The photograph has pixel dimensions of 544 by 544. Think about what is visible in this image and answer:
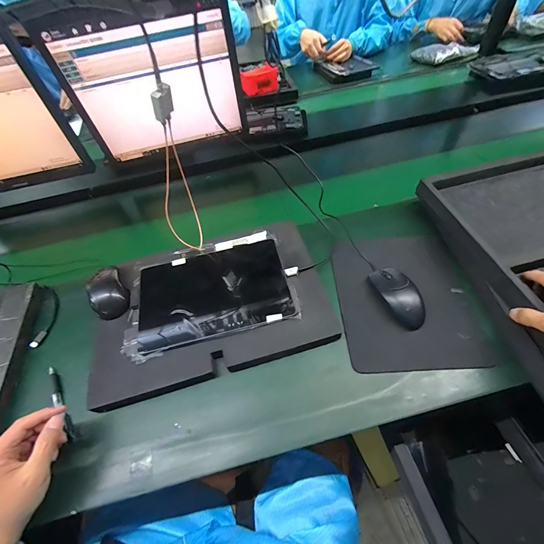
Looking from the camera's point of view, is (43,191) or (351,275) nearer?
(351,275)

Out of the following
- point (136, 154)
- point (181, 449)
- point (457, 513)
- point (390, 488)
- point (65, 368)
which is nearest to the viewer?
point (181, 449)

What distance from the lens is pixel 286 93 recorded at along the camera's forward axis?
0.969 metres

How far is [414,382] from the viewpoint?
0.401 metres

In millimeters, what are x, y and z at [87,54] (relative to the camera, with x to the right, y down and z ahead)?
(-345, -406, 529)

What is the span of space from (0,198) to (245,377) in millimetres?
766

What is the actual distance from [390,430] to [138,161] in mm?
853

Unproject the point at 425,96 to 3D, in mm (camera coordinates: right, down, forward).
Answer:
(551, -629, 1019)

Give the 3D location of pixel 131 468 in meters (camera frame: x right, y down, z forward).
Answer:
(-0.184, 0.258, 0.372)

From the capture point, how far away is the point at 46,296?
1.729 feet

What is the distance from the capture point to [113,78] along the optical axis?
1.880 feet

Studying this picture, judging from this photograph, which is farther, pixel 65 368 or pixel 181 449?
pixel 65 368

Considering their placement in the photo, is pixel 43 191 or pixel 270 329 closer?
pixel 270 329

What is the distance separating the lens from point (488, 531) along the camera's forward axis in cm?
46.0

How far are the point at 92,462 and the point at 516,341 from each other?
0.610 meters

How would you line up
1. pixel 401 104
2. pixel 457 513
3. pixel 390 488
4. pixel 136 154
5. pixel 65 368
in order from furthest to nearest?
1. pixel 401 104
2. pixel 390 488
3. pixel 136 154
4. pixel 457 513
5. pixel 65 368

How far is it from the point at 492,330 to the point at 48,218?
99.1cm

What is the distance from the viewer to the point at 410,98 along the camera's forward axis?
40.30 inches

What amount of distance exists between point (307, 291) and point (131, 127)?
2.021 ft

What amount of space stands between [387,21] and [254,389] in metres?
1.483

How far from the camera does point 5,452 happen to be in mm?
320

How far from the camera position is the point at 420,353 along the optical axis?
424 mm

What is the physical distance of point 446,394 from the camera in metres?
0.387
